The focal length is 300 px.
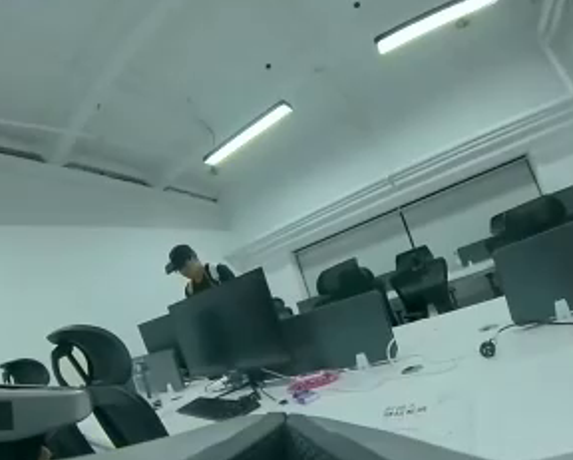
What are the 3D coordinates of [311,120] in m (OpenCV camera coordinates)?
(0.345, -1.533, 4.109)

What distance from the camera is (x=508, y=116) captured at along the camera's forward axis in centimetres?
294.2

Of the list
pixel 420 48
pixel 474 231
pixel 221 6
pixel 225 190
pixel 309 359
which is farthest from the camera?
pixel 225 190

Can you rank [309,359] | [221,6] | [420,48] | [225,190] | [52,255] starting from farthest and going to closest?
[225,190] > [420,48] > [52,255] > [221,6] > [309,359]

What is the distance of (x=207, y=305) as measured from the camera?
3.926ft

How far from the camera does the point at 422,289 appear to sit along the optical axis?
247.3 centimetres

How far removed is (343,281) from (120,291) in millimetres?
2514

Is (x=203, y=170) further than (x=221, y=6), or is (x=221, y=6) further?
(x=203, y=170)

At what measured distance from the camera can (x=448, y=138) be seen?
3.30m

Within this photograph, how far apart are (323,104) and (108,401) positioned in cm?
396.4

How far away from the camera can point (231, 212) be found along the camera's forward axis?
501.0 centimetres

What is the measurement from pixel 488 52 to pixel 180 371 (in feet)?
14.71

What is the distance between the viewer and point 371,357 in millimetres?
958

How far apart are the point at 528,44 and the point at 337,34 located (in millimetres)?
2336

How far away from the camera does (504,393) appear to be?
454 mm

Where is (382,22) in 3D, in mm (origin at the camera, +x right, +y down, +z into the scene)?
(1004, -2208, 2818)

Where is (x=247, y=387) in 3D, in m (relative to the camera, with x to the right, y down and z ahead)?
(-0.167, 0.667, 1.166)

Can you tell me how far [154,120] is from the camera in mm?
3324

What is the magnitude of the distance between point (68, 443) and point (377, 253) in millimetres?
4020

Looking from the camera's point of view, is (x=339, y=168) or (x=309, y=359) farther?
(x=339, y=168)

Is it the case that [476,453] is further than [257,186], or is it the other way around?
[257,186]

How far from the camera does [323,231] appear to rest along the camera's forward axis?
14.154 ft

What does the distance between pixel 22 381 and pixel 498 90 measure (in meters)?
4.79
